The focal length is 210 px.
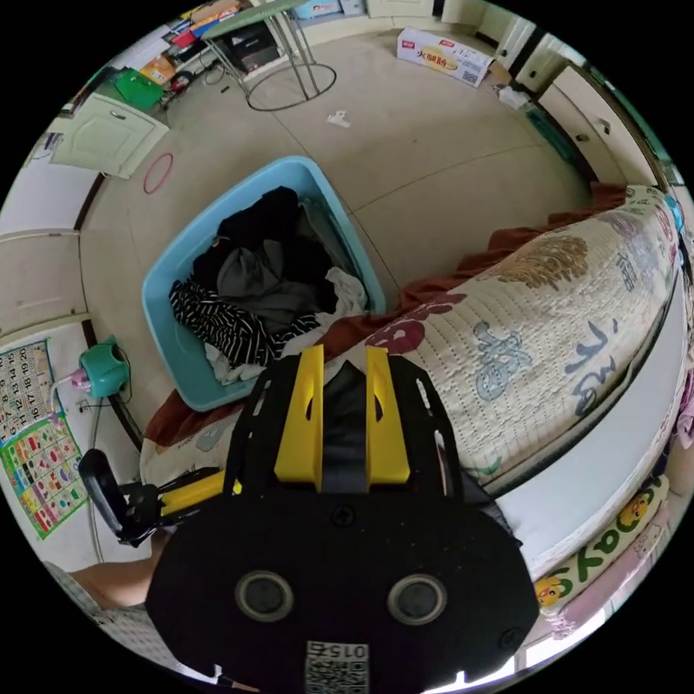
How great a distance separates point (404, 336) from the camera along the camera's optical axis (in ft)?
0.601

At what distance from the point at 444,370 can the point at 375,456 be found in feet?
0.401

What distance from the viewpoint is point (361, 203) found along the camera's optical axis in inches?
18.83

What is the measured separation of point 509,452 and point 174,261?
26.02 inches

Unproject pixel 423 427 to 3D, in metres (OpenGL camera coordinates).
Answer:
(0.028, -0.030, -0.072)

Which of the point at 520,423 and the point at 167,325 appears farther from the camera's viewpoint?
the point at 167,325

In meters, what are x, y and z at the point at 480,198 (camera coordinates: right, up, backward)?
(0.361, 0.405, -0.424)

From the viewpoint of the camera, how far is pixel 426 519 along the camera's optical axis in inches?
1.61

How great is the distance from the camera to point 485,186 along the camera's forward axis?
1.351 feet

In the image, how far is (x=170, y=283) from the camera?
0.405m

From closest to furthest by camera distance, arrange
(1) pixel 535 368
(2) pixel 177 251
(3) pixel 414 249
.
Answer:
(1) pixel 535 368
(2) pixel 177 251
(3) pixel 414 249

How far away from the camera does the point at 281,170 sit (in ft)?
0.950

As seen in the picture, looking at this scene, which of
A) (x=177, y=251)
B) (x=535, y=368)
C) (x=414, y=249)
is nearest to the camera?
(x=535, y=368)

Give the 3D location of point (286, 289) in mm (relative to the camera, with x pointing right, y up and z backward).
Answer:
(-119, 113, -399)

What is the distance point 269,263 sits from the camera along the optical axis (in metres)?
0.378

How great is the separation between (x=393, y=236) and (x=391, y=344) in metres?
0.416

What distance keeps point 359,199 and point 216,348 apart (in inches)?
20.12

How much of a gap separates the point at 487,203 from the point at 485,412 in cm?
58.5

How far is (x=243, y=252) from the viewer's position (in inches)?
14.49

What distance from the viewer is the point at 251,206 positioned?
0.344 metres

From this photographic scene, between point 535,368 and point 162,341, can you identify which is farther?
point 162,341

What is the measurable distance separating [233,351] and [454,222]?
2.037 feet
